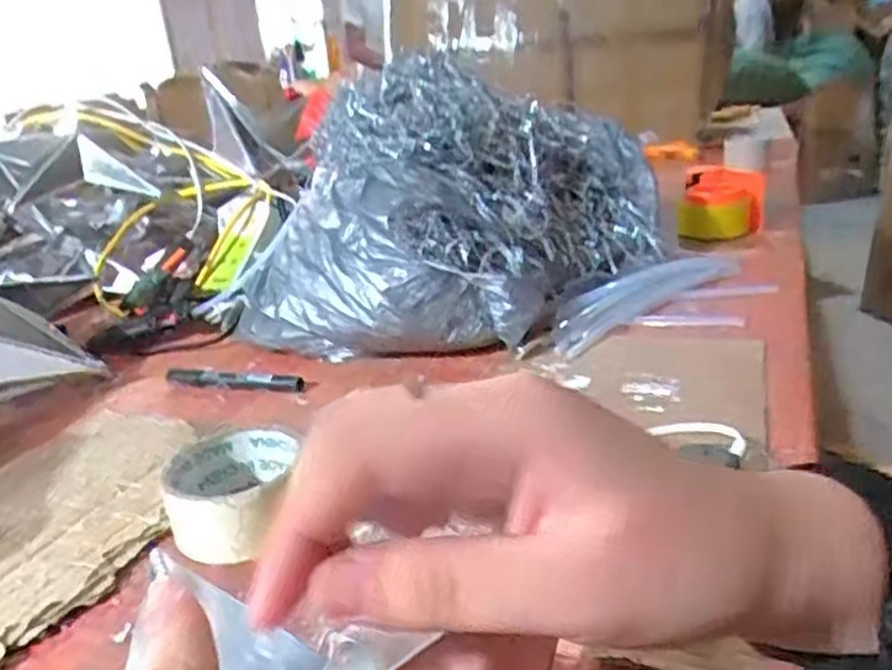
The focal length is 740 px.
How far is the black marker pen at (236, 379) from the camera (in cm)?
64.9
